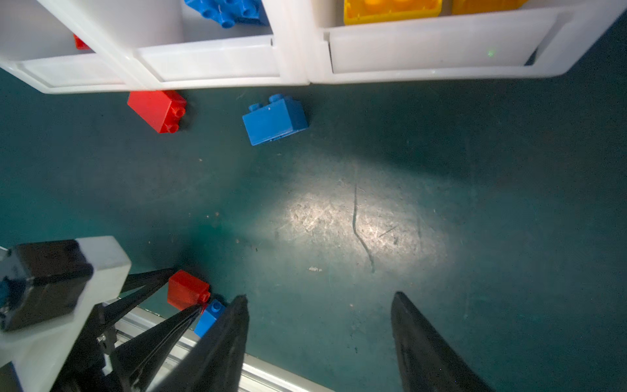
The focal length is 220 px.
How far do I shift left or right to line up with the red lego at (159,106)? Give it in m. Return JSON. Use signs: + is right. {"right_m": -0.125}
How far should the hand move laterally to line up with the blue plastic brick at (275,120)? Give it in m. Return JSON. Use signs: + is right. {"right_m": -0.022}
How deep is the red lego at (159,106) relative to the fingertips, in the gripper's pointing direction? Give it in m. Return JSON. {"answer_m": 0.129}
By how much should the gripper move forward to bring its tips level with the blue plastic brick at (275,120)? Give it in m. Return JSON. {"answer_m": 0.081}
